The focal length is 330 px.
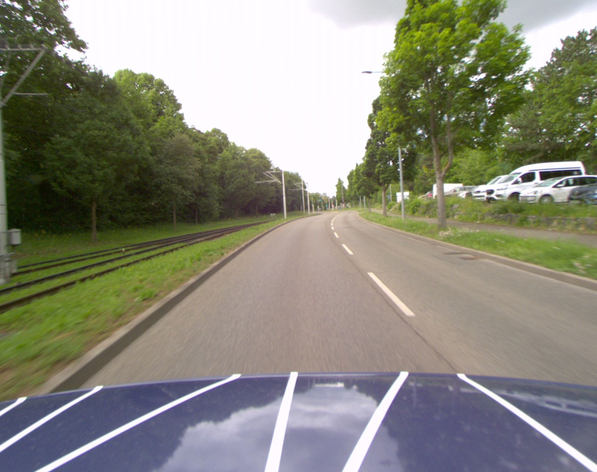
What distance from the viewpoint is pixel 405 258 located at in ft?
34.1

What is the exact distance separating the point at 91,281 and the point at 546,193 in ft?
63.9

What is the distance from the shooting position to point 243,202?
5090 centimetres

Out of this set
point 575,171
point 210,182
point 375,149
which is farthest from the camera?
point 210,182

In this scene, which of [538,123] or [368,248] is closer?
[368,248]

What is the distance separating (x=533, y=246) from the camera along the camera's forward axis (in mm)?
9181

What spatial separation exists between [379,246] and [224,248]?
633 cm

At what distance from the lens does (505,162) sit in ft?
162

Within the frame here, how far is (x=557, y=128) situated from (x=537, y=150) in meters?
9.35

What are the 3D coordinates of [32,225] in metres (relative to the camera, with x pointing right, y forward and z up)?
(-18.61, 22.52, 0.75)

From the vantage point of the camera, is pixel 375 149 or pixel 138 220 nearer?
pixel 375 149

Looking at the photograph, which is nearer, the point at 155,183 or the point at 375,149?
the point at 375,149

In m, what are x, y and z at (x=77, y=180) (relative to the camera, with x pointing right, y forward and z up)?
(-13.36, 19.26, 3.40)

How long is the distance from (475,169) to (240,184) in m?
42.6

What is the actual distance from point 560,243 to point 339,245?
7564 millimetres

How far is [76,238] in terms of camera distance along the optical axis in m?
22.8

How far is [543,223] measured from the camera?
13016 mm

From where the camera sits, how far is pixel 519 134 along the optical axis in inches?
1406

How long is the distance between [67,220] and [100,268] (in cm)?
1475

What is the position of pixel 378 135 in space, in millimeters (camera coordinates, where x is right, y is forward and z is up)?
(6655, 26782, 8490)

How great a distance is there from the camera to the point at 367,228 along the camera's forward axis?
24.0 metres

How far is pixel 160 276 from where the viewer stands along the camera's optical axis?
25.8 ft

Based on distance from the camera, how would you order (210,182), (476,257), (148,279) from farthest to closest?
(210,182) > (476,257) > (148,279)
